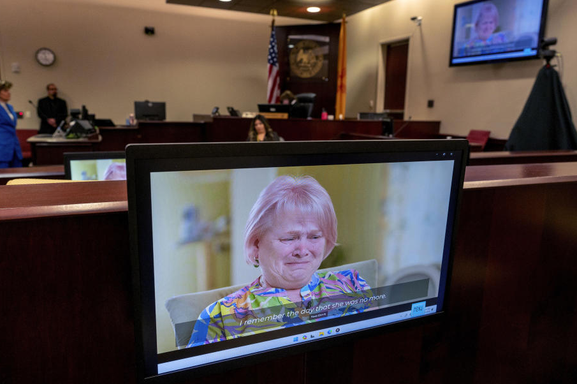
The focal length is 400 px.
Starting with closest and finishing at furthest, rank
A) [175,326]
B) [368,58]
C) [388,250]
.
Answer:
1. [175,326]
2. [388,250]
3. [368,58]

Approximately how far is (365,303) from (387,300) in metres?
0.05

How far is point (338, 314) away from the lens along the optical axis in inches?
29.8

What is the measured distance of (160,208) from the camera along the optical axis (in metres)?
0.57

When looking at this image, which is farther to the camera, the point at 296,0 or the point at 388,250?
the point at 296,0

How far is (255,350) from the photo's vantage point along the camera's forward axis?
2.29 feet

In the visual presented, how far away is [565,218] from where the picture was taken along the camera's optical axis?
4.00ft

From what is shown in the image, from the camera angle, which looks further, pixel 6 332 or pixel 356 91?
pixel 356 91

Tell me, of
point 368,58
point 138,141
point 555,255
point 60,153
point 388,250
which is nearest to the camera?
point 388,250

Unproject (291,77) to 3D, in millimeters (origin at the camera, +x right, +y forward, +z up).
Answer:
(47, 7605, 2191)

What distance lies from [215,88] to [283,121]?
11.2 ft

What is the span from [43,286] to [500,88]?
209 inches

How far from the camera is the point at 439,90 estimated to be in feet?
18.7

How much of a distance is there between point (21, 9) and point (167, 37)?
2315mm

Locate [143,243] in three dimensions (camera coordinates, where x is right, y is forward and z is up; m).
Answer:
(-0.21, 0.58, -0.08)

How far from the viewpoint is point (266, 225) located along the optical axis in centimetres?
65

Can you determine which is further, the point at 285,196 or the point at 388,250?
the point at 388,250

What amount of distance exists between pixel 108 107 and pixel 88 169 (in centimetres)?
610

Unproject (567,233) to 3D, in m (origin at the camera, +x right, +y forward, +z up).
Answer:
(0.85, 1.23, -0.13)

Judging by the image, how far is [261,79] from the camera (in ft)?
27.2

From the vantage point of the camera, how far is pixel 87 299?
70cm

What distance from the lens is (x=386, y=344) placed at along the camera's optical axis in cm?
104

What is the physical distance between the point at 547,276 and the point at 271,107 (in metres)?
4.45
